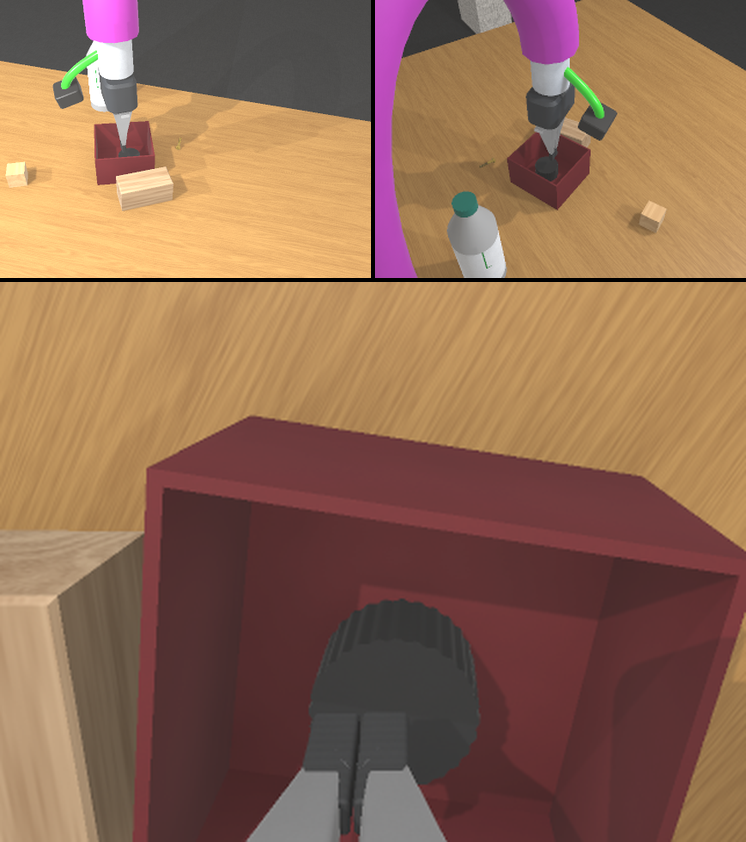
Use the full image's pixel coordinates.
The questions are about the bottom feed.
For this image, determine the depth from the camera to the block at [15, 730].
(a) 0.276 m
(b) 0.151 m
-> b
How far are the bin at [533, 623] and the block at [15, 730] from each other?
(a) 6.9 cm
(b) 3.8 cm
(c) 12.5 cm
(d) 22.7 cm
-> c
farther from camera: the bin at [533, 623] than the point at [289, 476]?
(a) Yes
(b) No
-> a
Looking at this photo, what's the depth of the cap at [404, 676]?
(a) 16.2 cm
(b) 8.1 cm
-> a
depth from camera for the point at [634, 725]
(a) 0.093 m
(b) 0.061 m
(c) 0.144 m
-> c
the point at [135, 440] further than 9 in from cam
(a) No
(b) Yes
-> a
